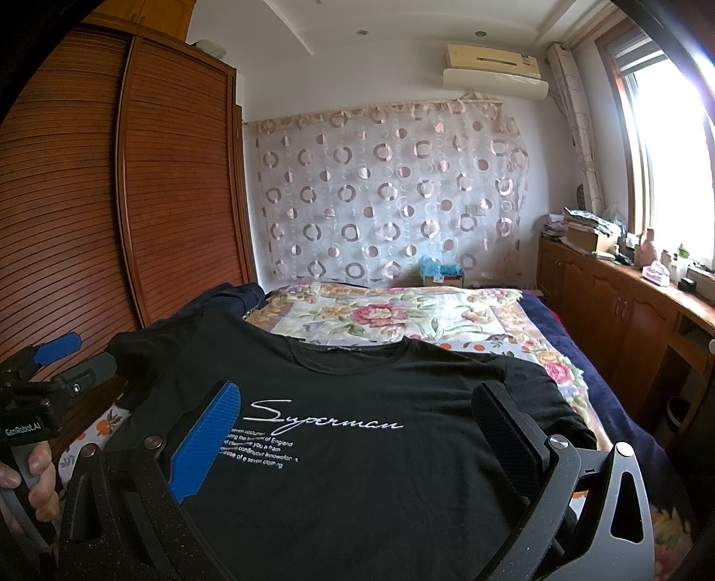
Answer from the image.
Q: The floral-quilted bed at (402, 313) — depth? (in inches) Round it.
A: 49 in.
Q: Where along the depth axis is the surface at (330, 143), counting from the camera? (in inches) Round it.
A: 73 in.
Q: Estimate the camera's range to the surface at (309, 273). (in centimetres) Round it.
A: It's roughly 227 cm from the lens.
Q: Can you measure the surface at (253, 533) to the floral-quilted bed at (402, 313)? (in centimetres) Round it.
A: The distance is about 113 cm.
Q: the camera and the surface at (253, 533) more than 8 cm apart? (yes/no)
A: Yes.
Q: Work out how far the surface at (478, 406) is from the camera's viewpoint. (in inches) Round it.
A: The depth is 4 in.
